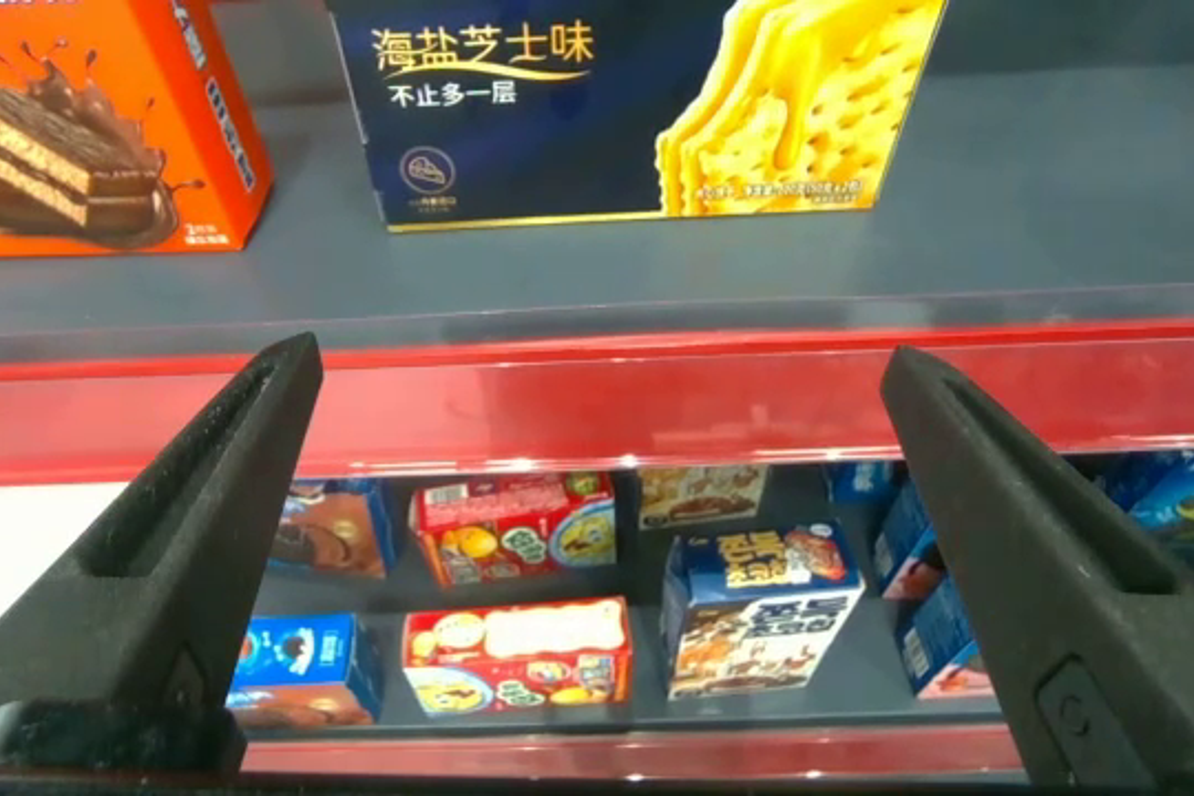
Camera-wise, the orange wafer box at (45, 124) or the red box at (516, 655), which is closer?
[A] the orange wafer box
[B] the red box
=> [A] the orange wafer box
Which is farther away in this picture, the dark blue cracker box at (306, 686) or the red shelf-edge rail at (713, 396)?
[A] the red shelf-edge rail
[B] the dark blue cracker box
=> [B] the dark blue cracker box
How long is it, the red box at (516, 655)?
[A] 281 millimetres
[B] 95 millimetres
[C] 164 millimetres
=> [C] 164 millimetres
